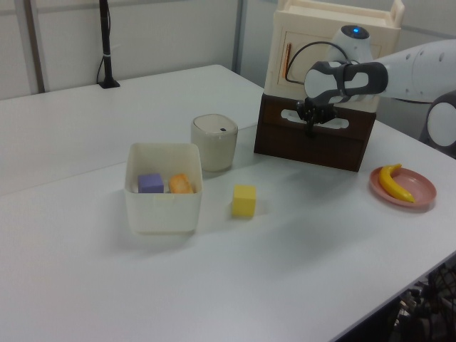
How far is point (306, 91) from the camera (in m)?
1.016
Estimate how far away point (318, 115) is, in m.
1.243
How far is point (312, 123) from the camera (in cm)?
128.4
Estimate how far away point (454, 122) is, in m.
0.637
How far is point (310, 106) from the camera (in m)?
1.225
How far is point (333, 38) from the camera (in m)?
1.043
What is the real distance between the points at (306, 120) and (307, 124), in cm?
2.0
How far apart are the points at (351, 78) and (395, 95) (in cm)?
9.7
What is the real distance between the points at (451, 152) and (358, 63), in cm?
40.7
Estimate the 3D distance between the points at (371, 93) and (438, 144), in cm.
21.3
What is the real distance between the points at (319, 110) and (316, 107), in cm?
1.2
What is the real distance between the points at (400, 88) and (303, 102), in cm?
43.1
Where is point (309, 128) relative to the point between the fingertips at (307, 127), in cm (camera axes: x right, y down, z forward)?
0.4, 0.3, -1.1
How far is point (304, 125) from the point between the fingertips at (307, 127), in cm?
2.0
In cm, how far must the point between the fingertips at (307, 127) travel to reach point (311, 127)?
2.1
